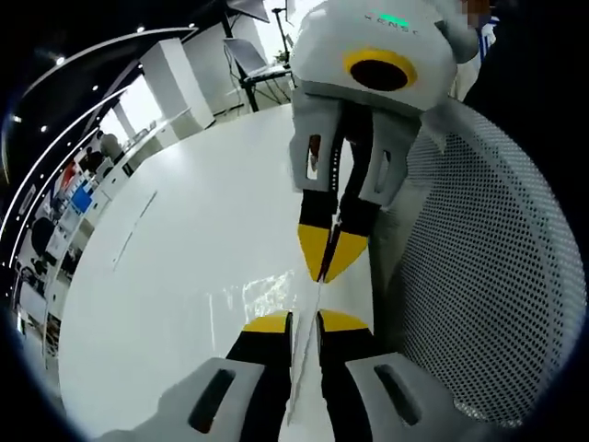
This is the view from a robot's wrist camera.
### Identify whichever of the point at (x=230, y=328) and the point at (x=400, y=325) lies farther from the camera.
point at (x=230, y=328)

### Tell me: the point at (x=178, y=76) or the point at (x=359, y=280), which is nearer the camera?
point at (x=359, y=280)

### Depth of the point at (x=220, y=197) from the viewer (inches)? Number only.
14.4

